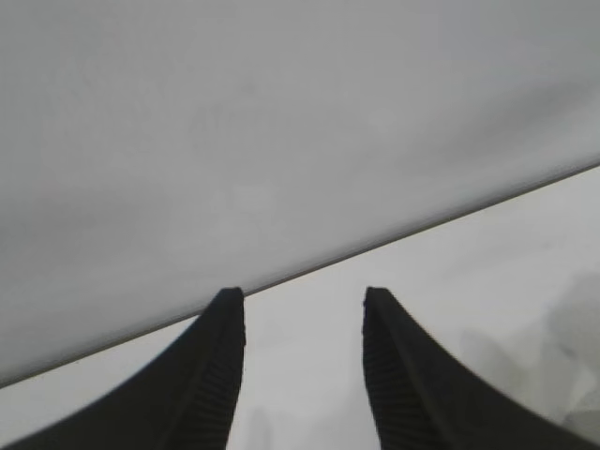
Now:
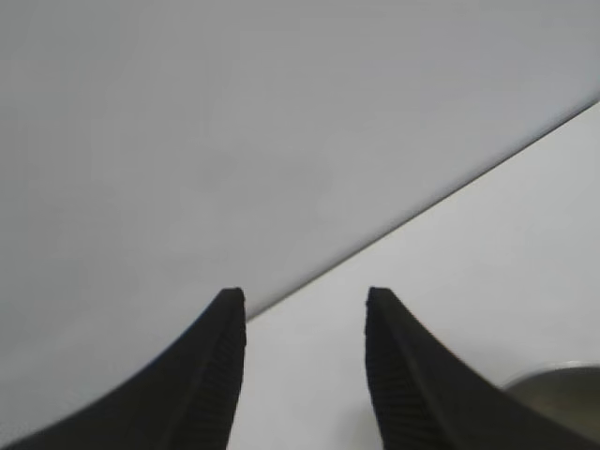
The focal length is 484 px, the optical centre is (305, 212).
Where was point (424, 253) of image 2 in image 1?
[525, 242]
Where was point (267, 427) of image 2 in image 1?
[311, 409]
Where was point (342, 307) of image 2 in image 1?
[419, 285]
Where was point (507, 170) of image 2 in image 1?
out of view
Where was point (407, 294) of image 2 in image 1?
[500, 287]
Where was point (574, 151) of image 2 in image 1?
out of view
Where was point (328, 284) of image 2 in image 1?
[405, 254]
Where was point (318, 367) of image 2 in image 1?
hidden
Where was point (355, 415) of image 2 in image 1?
hidden
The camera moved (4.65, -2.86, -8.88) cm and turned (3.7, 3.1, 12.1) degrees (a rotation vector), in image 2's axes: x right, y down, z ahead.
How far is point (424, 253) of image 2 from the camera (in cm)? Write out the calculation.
In image 1: (525, 242)
Lens distortion: small
Corrected for the turn = (525, 242) rotated by (-3.7, -3.1, -12.1) degrees = (500, 229)
Disparity in x = 500 - 424 = 76 px
Pixels from centre = 500 - 305 = 195 px
Depth = (focal length × move right - pixels from centre × move ahead) / disparity = (484 × 4.65 - 195 × (-8.88)) / 76 = (2250.6 - (-1731.6)) / 76 = 3982.2 / 76 = 52.4 cm
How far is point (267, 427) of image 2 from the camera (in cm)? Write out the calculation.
In image 1: (311, 409)
Lens distortion: small
Corrected for the turn = (311, 409) rotated by (-3.7, -3.1, -12.1) degrees = (330, 443)
Disparity in x = 330 - 267 = 63 px
Pixels from centre = 330 - 305 = 25 px
Depth = (focal length × move right - pixels from centre × move ahead) / disparity = (484 × 4.65 - 25 × (-8.88)) / 63 = (2250.6 - (-222)) / 63 = 2472.6 / 63 = 39.2 cm
